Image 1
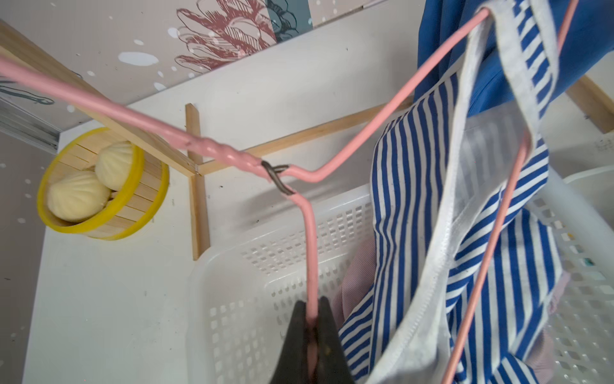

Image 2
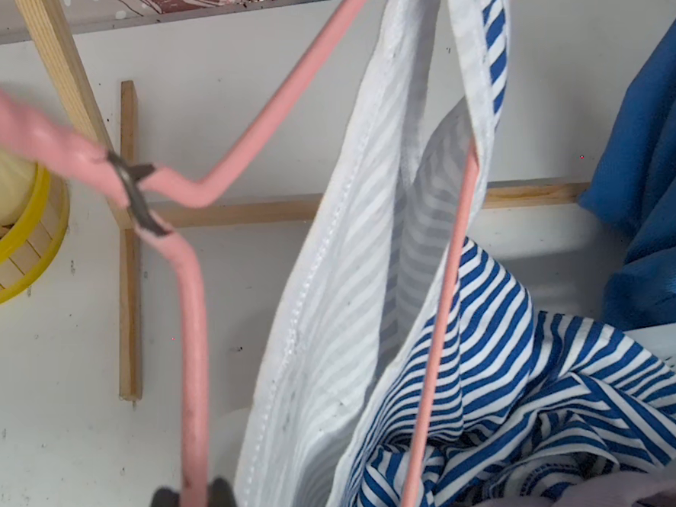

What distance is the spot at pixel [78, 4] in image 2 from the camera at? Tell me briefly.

The spot at pixel [78, 4] in image 2 sits about 497mm away.

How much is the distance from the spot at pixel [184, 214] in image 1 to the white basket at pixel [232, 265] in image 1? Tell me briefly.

roughly 175mm

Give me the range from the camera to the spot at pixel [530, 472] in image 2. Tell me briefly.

Maybe 335mm.

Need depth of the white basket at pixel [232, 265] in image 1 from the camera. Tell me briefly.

The depth is 224mm.

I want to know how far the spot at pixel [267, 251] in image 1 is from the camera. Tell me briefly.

It's 230mm away.

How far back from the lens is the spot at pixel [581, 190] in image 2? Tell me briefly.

Its depth is about 507mm.

